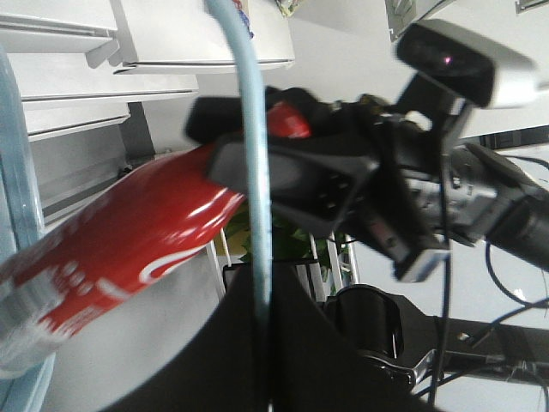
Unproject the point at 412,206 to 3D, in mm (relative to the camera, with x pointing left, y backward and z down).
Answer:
(-72, -203, 8)

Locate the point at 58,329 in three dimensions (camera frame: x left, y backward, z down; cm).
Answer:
(8.3, -17.1, 5.7)

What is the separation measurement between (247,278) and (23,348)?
0.13m

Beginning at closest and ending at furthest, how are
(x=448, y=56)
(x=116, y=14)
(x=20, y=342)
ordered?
(x=20, y=342) < (x=448, y=56) < (x=116, y=14)

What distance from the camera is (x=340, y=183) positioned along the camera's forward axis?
215 mm

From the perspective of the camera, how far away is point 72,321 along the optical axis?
171 millimetres

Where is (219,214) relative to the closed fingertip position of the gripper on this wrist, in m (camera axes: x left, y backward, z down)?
(0.020, -0.068, -0.019)

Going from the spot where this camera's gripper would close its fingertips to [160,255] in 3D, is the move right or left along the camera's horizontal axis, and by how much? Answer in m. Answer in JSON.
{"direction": "left", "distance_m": 0.043}

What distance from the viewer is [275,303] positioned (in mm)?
95

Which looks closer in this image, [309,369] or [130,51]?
[309,369]

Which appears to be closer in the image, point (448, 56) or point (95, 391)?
point (448, 56)

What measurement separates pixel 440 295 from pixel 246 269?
1213 mm

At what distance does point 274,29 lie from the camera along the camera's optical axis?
101.1 cm

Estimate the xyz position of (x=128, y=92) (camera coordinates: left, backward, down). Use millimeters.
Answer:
(288, -901, -207)

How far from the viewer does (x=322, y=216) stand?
0.22 meters

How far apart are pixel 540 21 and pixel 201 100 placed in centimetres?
128.9

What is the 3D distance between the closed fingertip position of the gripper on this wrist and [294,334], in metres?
0.04

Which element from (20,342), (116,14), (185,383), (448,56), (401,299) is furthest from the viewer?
(401,299)

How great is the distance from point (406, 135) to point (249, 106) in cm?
18.0

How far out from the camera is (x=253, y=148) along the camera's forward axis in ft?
0.32

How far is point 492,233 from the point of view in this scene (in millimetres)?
317

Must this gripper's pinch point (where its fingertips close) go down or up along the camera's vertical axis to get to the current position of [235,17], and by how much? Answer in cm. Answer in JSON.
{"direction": "up", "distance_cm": 6.9}

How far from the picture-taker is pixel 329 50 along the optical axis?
4.410ft

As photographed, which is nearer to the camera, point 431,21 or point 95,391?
point 431,21

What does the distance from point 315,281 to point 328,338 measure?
1105 millimetres

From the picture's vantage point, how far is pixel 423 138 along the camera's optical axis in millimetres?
264

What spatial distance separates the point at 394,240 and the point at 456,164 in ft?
0.38
